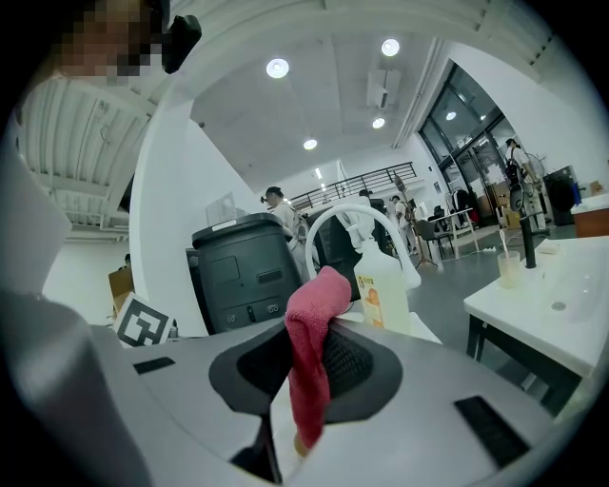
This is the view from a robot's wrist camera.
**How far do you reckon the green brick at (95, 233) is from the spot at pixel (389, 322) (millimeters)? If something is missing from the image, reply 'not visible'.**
not visible

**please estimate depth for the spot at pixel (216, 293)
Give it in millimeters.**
Its depth is about 678 millimetres.

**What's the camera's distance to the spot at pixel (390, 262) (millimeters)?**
262 millimetres.

